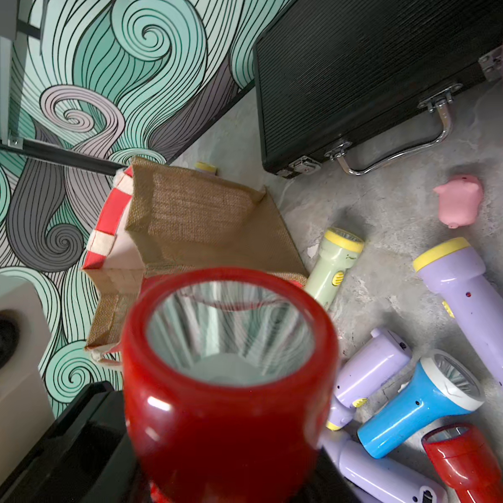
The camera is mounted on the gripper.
### If the gripper stays where it is, which is farther from its fingertips, the black case located at (349,60) or the red flashlight located at (456,446)?
the black case

### For the lilac flashlight located at (450,268) to end up at the black case located at (349,60), does it shift right or left?
left

### Along the gripper's pointing axis, does a displacement of 0.2 m leave the fingertips short of the plane level with the lilac flashlight located at (450,268)? Write 1 for yes and 0 for no.
0

